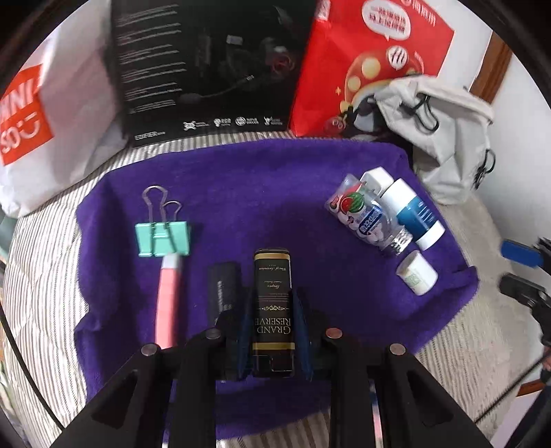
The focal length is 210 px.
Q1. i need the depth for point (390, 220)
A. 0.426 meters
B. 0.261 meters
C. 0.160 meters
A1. C

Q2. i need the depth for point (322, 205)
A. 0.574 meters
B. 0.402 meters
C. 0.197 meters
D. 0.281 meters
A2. C

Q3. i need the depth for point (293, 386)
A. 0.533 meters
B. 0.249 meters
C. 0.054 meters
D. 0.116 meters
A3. D

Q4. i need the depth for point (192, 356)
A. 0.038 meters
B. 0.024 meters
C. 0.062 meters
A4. C

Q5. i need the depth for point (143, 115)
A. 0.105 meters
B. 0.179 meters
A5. B

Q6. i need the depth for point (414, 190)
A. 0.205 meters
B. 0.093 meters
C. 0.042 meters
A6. A

